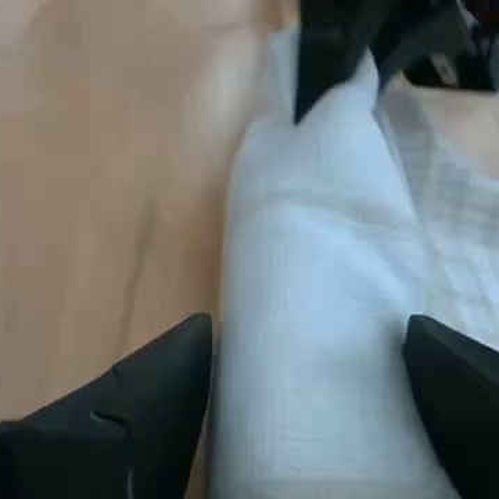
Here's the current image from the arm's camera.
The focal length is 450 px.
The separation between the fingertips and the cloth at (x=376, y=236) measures 4.2 centimeters.
